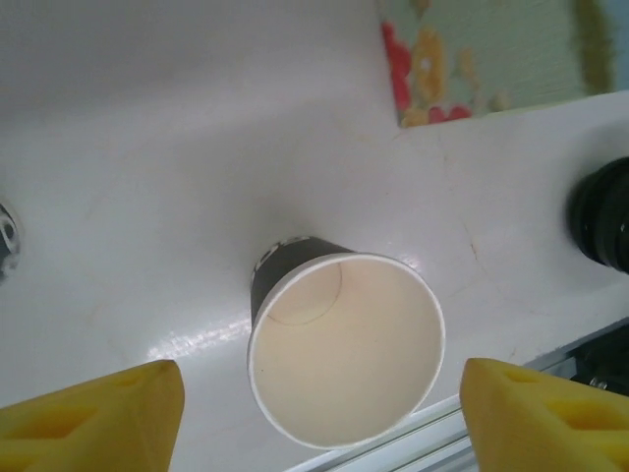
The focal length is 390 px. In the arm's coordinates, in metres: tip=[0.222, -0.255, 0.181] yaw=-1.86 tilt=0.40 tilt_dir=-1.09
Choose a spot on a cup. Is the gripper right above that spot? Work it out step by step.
Cup: at (348, 339)
Going straight down, the gripper lands at: (276, 301)
Error right in the image: about 0.056 m
Error up in the image: about -0.053 m
Image right, in the arm's axes = (cos(yaw), sin(yaw)) = (cos(-1.86), sin(-1.86)) = (-0.285, -0.958)
Image up, in the arm's axes = (-sin(yaw), cos(yaw)) = (0.958, -0.285)
Move = error right * image right + error up * image up = 0.056 * (-0.285, -0.958) + (-0.053) * (0.958, -0.285) = (-0.067, -0.039) m
Target = tip + move = (0.222, -0.255) + (-0.067, -0.039) = (0.155, -0.294) m
Length of the move = sqrt((-0.067)^2 + (-0.039)^2) = 0.078 m
Lined up (within 0.02 m)? 0.078 >= 0.02, so no
